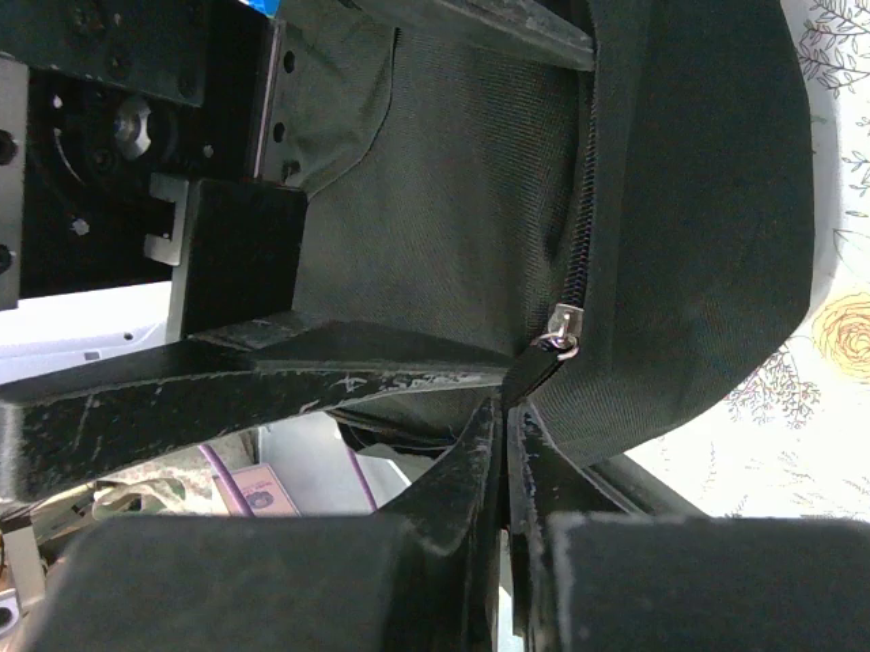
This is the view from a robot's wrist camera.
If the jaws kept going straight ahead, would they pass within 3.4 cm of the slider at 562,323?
yes
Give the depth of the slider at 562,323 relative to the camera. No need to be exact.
about 15 cm
